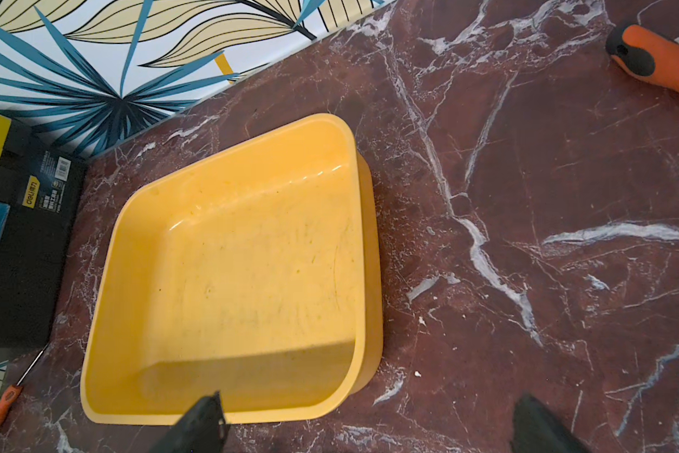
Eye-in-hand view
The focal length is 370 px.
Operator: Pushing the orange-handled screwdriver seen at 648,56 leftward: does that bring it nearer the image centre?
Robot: yes
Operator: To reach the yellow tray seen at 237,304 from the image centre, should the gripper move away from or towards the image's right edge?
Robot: away from
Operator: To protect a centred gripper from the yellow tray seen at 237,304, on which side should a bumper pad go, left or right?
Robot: left
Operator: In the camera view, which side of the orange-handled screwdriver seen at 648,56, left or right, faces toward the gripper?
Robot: left
